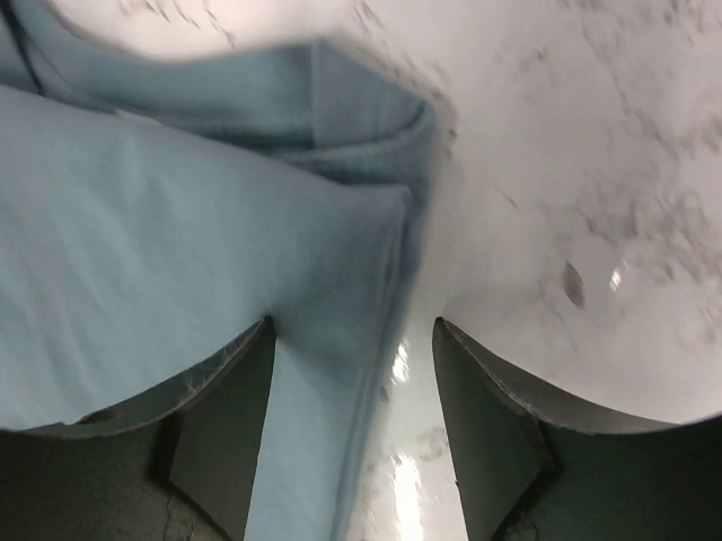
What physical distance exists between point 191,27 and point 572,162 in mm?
137

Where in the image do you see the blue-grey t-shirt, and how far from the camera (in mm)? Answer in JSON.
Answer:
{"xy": [148, 249], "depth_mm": 164}

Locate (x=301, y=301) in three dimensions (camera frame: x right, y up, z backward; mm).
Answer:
(-19, -10, -148)

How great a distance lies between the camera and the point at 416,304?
15.3 centimetres

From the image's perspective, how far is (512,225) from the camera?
5.22 inches

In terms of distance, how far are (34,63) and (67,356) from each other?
0.131 meters

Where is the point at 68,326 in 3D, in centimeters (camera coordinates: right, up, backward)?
(-13.5, -2.5, -20.2)

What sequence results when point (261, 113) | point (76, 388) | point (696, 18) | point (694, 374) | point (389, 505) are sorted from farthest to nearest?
point (76, 388) → point (389, 505) → point (261, 113) → point (694, 374) → point (696, 18)

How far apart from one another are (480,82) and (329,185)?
52mm

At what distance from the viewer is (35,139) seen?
0.168 meters

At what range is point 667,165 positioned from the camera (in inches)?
4.43

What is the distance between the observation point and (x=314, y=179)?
0.136 meters

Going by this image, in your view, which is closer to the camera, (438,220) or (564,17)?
(564,17)

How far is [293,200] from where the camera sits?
0.138 meters

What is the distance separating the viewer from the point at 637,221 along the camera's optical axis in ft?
0.390

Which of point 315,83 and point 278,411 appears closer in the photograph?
point 315,83

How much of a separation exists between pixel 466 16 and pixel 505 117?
0.030 metres

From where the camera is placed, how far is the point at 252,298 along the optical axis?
0.154m
